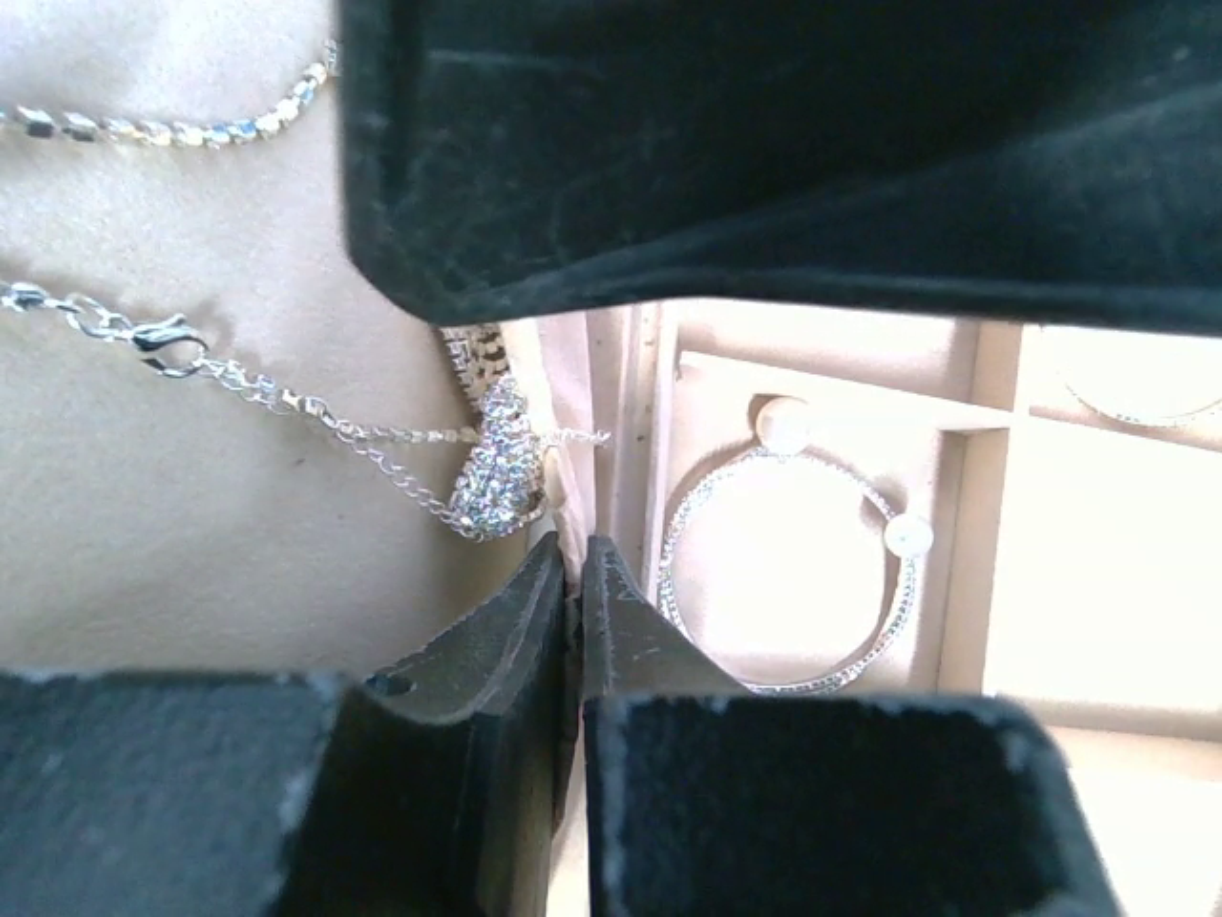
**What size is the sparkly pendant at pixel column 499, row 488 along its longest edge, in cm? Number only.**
2.3

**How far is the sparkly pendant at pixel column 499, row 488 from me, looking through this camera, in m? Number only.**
0.126

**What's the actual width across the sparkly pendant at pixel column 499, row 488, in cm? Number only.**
1.3

